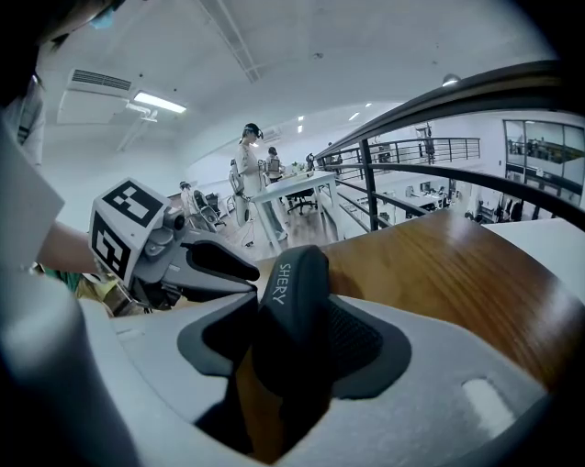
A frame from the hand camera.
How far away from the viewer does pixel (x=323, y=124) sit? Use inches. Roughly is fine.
Approximately 183 in.
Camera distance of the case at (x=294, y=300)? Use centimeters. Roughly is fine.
Approximately 10 cm.
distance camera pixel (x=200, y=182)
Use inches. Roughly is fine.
Approximately 164 in.
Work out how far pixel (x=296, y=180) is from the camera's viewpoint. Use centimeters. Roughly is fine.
Approximately 141 cm.
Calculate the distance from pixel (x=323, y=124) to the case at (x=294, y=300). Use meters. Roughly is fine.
Approximately 6.47 m.
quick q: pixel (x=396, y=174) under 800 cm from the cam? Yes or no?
Yes.
